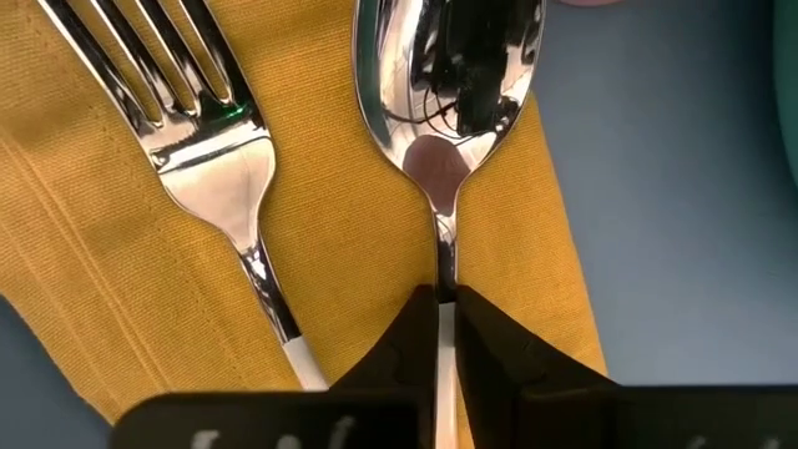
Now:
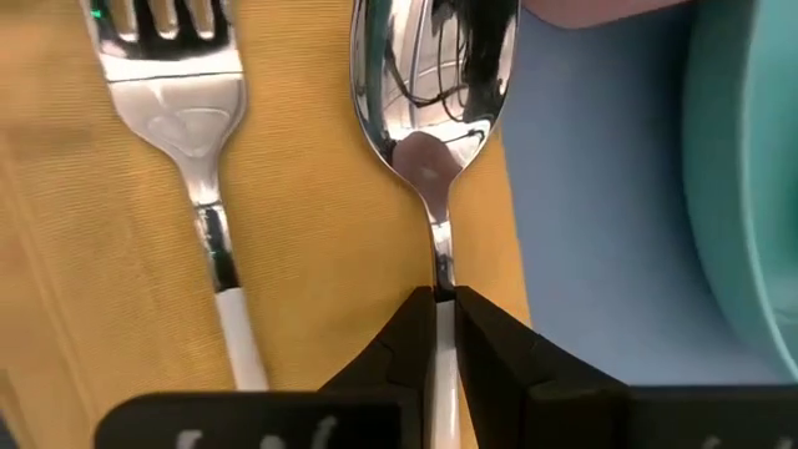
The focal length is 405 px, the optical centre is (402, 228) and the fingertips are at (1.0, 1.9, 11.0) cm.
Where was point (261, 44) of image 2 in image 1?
[280, 97]
